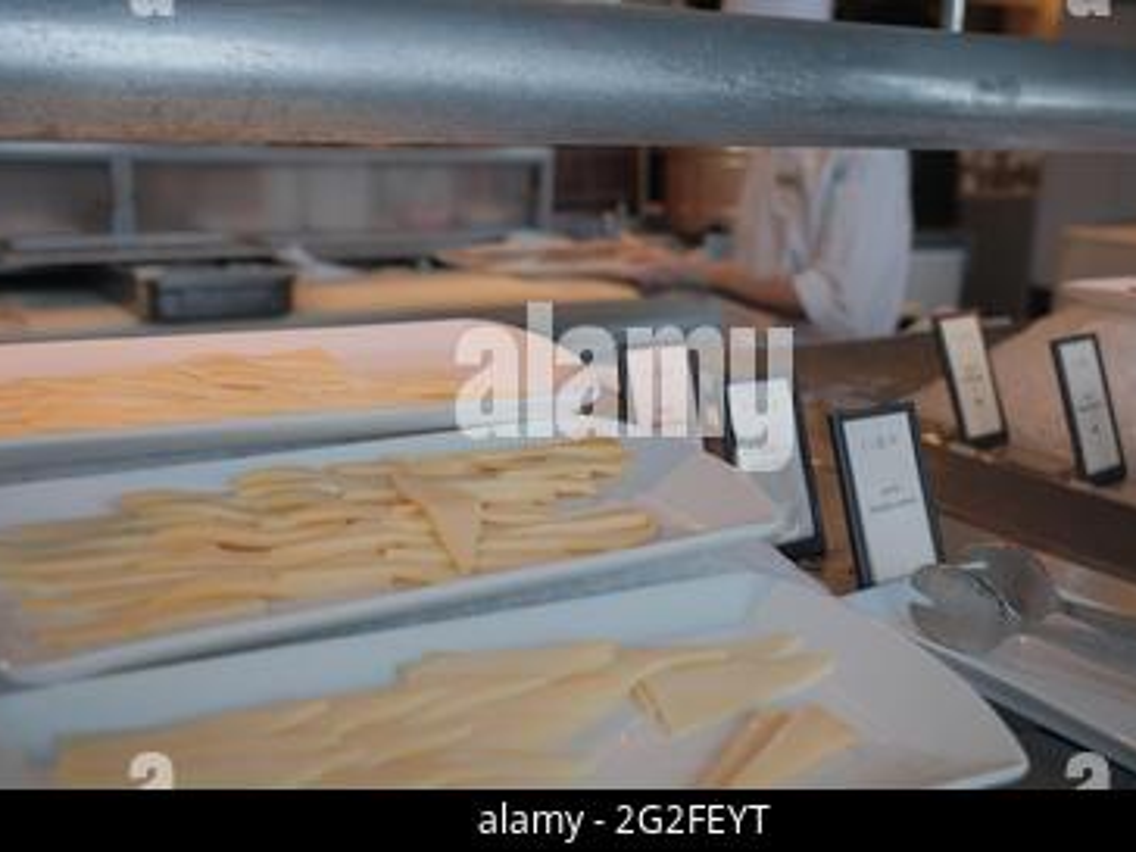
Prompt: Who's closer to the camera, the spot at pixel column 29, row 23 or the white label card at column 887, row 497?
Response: The spot at pixel column 29, row 23

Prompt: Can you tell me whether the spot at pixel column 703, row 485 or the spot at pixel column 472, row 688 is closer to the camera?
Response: The spot at pixel column 472, row 688

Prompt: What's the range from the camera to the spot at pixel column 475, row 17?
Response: Approximately 87.4 centimetres

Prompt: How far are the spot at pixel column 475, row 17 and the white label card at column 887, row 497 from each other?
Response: Approximately 37.5 centimetres

